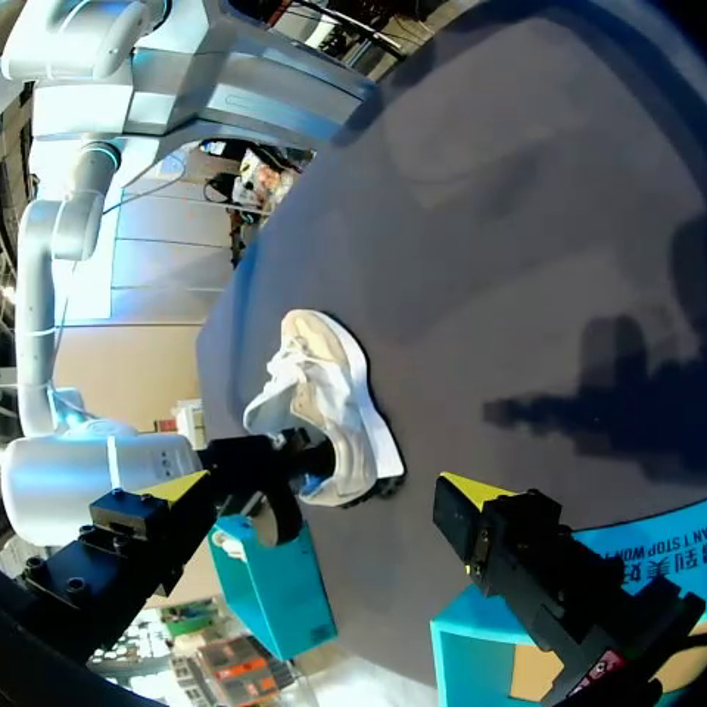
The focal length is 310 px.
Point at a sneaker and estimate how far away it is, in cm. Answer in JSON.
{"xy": [317, 391], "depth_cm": 34.7}
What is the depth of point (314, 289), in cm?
50.6
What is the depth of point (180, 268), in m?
2.395
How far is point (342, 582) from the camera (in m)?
0.465
